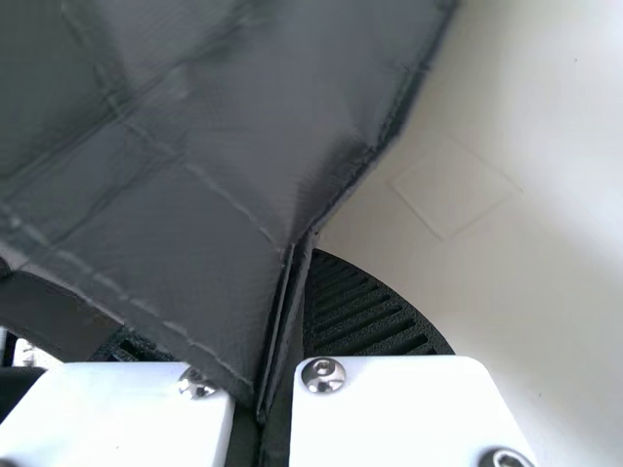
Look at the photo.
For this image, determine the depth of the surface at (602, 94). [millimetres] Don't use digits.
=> two hundred twenty-three millimetres
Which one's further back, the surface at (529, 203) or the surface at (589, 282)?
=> the surface at (529, 203)
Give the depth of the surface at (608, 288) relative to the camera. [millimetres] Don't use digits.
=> one hundred seventy-six millimetres
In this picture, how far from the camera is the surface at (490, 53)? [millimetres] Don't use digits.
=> two hundred seventy-nine millimetres
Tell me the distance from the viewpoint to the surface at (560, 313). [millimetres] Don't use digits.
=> one hundred eighty millimetres
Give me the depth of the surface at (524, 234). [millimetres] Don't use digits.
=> two hundred five millimetres
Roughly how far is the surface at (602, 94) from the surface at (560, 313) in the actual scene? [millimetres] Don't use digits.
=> one hundred thirty-eight millimetres
